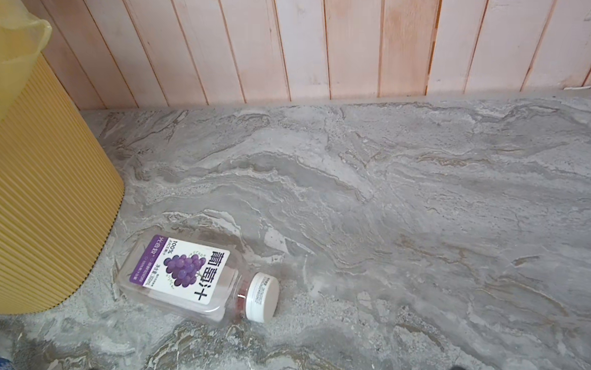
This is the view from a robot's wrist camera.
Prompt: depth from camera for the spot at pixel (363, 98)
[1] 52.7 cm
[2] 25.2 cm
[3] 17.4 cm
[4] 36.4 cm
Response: [1]

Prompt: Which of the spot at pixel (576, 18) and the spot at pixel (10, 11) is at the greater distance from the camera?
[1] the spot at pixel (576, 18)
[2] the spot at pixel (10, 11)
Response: [1]

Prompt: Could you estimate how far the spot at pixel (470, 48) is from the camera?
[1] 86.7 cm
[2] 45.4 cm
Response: [2]

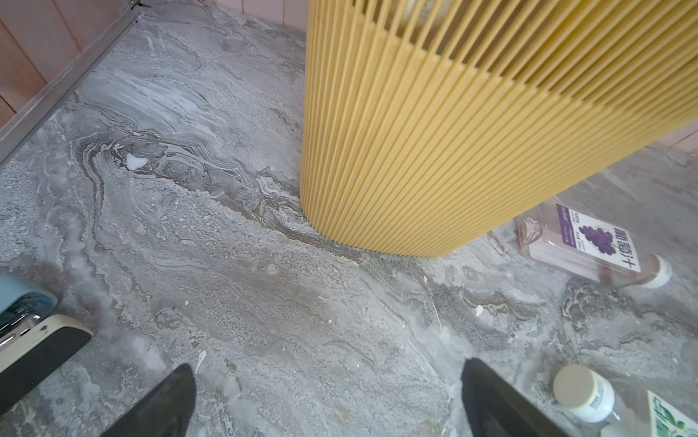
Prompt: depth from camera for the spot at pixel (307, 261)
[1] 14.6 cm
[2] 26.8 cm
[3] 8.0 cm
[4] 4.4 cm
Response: [2]

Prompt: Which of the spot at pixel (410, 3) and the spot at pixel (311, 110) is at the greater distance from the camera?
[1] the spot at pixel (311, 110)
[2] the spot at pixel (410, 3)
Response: [1]

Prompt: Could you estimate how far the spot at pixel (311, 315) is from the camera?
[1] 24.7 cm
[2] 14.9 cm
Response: [1]

